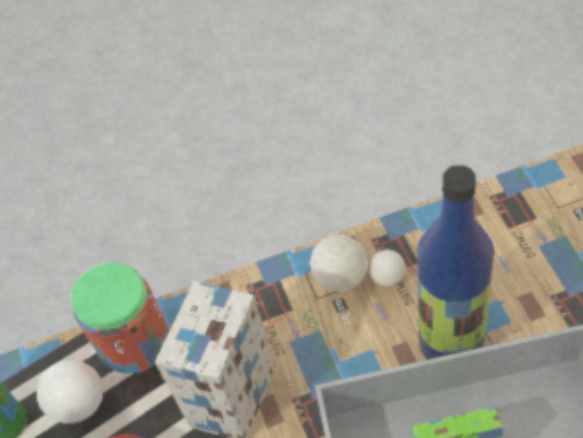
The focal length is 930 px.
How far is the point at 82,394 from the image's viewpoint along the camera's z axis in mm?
1009

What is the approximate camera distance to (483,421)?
91.4 centimetres

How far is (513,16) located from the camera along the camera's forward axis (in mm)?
2682

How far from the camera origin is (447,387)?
1.01 m
